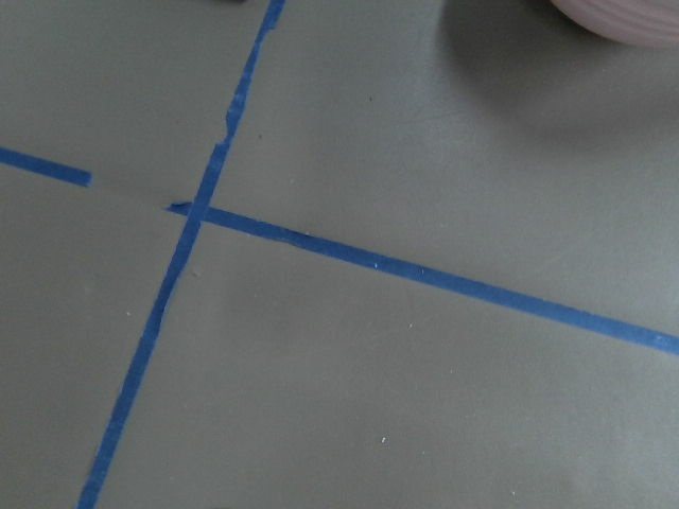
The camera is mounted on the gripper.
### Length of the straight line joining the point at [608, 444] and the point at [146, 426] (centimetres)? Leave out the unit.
25.4

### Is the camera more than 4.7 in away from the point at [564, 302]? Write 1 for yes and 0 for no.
1

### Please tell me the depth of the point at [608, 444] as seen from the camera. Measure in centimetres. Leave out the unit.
26.6

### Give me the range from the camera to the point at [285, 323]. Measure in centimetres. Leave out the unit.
28.3

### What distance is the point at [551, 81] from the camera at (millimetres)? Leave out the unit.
309

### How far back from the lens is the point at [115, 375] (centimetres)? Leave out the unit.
28.0

